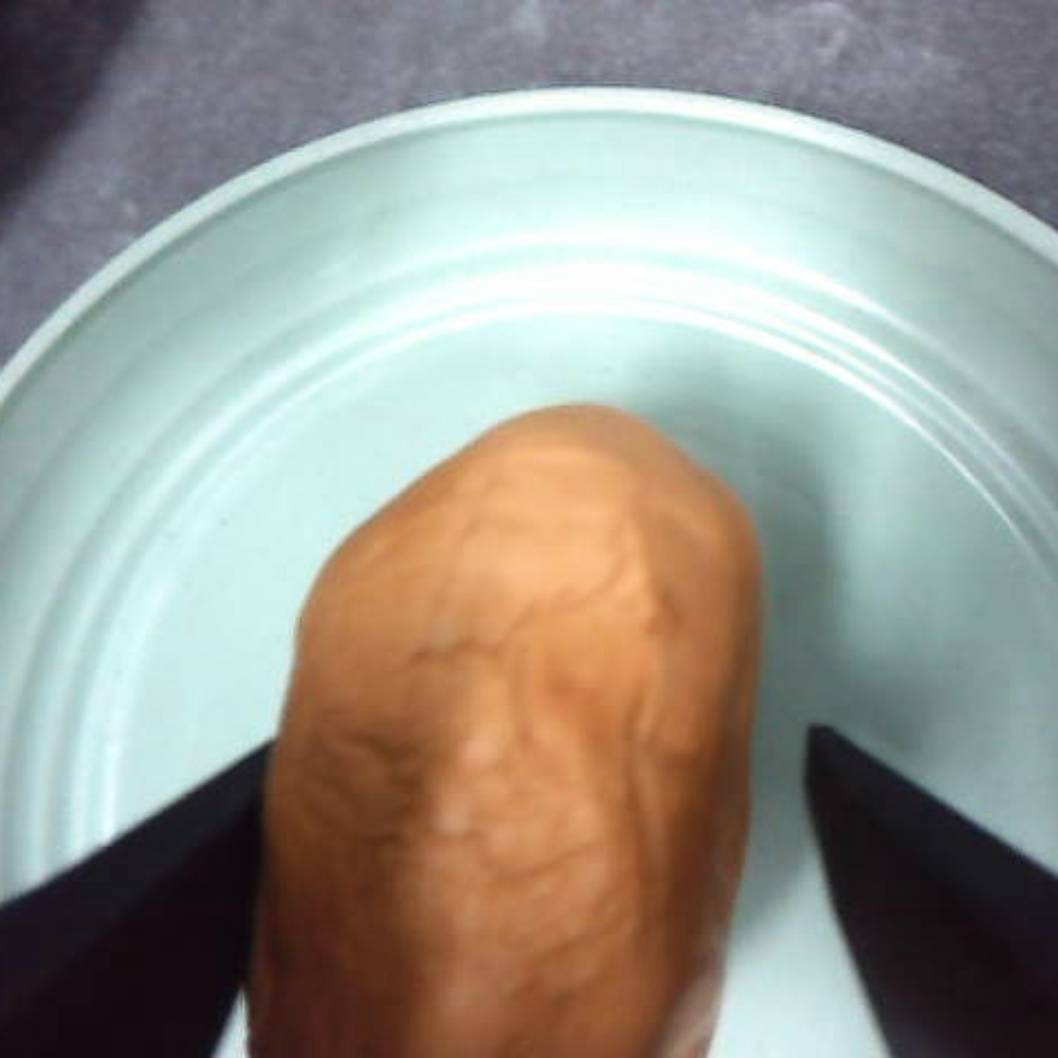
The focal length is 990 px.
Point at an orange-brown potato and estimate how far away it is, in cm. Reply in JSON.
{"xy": [505, 799], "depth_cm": 9.2}
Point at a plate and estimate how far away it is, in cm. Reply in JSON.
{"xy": [981, 457], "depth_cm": 13.7}
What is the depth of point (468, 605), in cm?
9.7
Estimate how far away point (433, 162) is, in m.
0.144
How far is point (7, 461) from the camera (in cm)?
14.9
